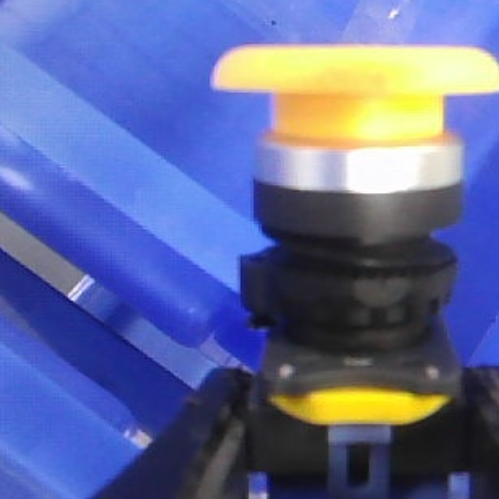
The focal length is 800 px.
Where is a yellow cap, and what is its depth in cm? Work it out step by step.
Position in the image: (342, 96)
Edges: (357, 46), (357, 145)
Apparent size = 145 - 46 = 99 px
Actual size ≈ 1.2 cm
Depth = focal length · actual size / apparent size = 800 · 1.2 / 99 = 9.7 cm
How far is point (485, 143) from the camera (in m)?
0.40
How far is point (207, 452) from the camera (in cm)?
8.9
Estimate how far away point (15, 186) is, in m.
0.19
